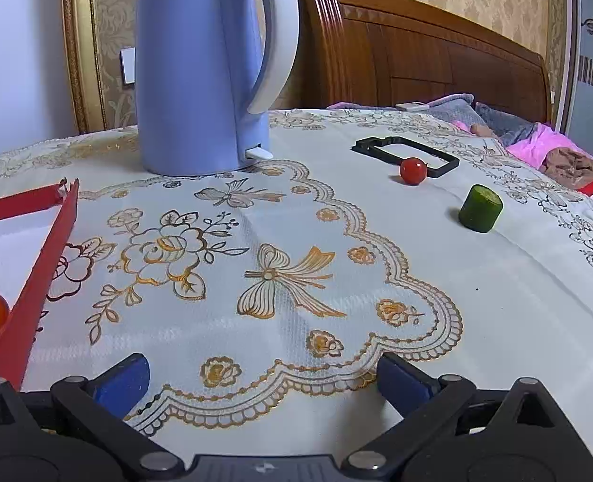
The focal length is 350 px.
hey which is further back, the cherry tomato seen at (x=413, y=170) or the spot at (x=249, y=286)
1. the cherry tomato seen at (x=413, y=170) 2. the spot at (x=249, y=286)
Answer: 1
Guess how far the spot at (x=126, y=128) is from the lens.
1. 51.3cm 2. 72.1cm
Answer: 1
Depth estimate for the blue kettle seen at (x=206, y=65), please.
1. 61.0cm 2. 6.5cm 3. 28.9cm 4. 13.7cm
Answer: 3
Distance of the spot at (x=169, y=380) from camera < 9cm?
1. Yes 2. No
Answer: 2
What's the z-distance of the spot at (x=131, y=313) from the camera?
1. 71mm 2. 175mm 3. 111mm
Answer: 2
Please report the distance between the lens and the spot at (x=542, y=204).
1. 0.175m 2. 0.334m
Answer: 2
